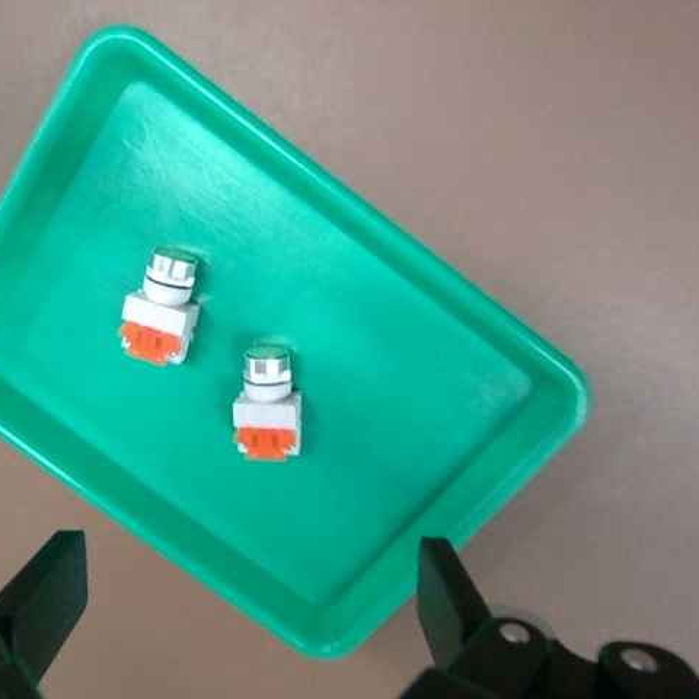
1. Does the green tray fit in 80 centimetres of space side to side?
Yep
